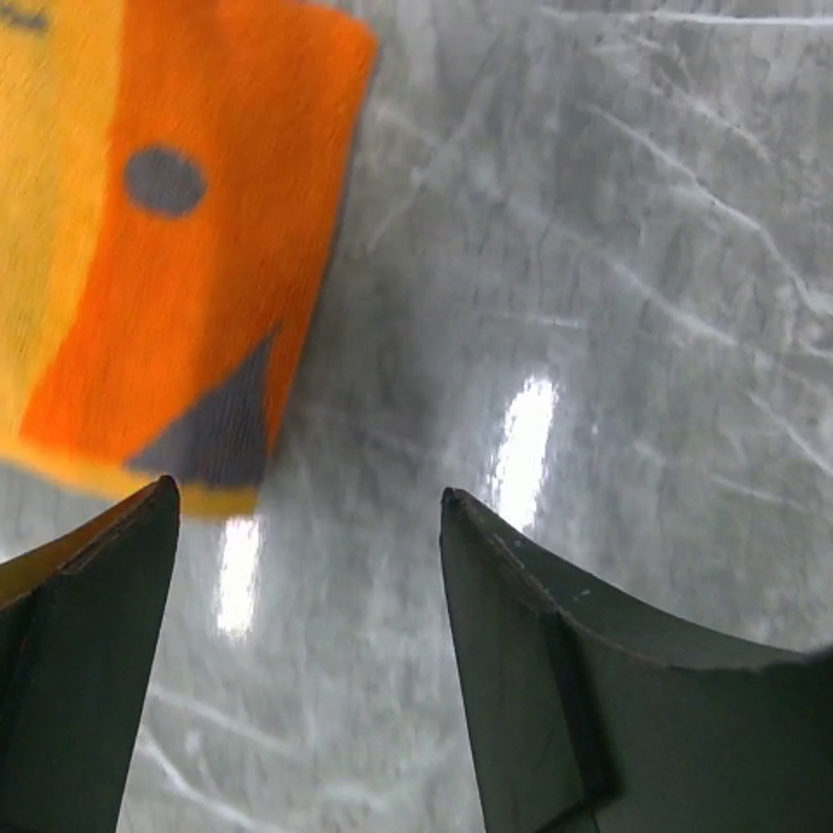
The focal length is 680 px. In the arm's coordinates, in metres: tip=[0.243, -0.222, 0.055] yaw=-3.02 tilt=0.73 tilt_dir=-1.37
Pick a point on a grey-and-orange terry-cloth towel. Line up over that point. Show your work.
Grey-and-orange terry-cloth towel: pixel (61, 207)
Where the gripper would land: (326, 458)
Gap right in the image ≈ -0.065 m
Gap up in the image ≈ 0.066 m
Image right, in the arm's axes = (cos(yaw), sin(yaw)) = (cos(-3.02), sin(-3.02)) = (-0.993, -0.121)
Image up, in the arm's axes = (-sin(yaw), cos(yaw)) = (0.121, -0.993)
Move = gap right · image right + gap up · image up = -0.065 · (-0.993, -0.121) + 0.066 · (0.121, -0.993) = (0.073, -0.058) m
Target = tip + move = (0.243, -0.222) + (0.073, -0.058) = (0.316, -0.280) m
Length of the move = √(0.073² + (-0.058)²) = 0.093 m
Lined up before the move (within 0.02 m)? 0.093 ≥ 0.02, so no
